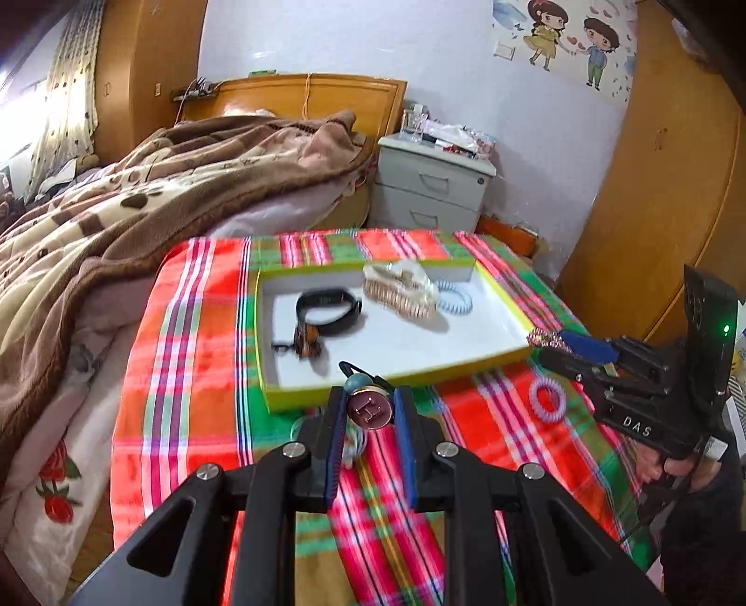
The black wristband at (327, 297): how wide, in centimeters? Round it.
7
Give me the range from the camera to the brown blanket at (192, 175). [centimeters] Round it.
65
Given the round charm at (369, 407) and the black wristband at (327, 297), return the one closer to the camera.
round charm
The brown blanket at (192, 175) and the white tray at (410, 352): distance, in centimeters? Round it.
82
